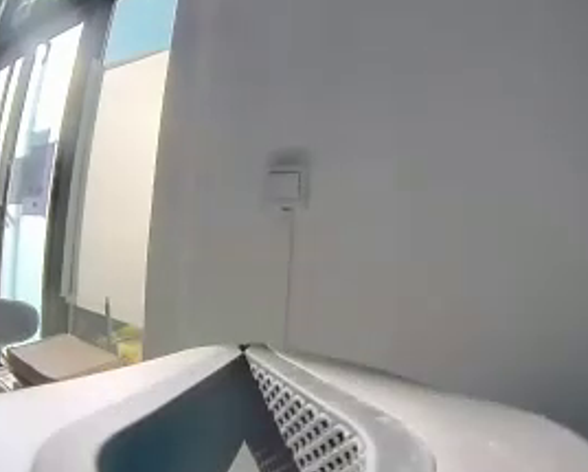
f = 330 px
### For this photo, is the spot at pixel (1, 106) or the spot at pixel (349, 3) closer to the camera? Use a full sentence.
Comparing the spot at pixel (1, 106) with the spot at pixel (349, 3), the nearer to the camera is the spot at pixel (349, 3).

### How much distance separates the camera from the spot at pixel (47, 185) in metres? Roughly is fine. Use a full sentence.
The range from the camera to the spot at pixel (47, 185) is 1.5 m.

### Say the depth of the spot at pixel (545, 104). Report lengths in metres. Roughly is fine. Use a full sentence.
The range from the camera to the spot at pixel (545, 104) is 0.5 m.

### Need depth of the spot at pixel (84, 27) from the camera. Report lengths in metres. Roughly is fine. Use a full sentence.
The scene depth at the spot at pixel (84, 27) is 1.4 m.

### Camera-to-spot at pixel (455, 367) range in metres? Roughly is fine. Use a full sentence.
The camera is separated from the spot at pixel (455, 367) by 0.6 m.

